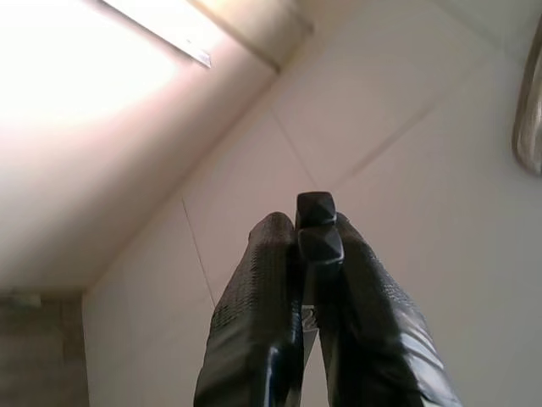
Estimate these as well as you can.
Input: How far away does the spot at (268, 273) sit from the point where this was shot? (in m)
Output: 0.065 meters
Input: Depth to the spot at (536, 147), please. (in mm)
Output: 309 millimeters
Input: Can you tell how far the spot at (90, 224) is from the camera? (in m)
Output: 0.746 meters
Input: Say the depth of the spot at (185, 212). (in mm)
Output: 702 millimeters
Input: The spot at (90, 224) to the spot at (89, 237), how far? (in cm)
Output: 4.1 centimeters
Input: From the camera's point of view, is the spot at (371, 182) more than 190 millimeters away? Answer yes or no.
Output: Yes
